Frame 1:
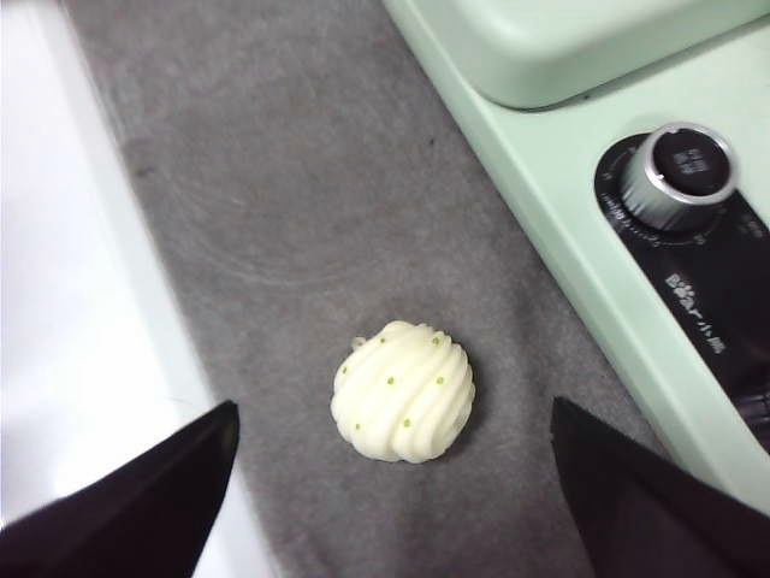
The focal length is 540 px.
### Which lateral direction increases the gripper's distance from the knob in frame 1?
left

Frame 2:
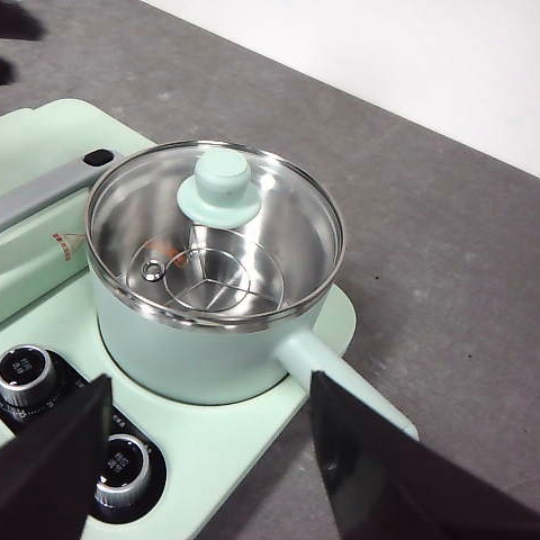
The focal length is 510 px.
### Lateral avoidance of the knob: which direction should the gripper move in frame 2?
right

